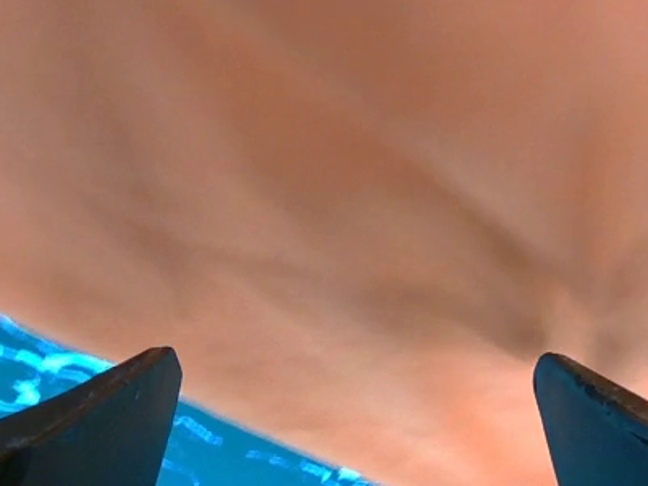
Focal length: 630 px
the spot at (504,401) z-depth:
17.2 cm.
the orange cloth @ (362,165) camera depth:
12.3 cm.
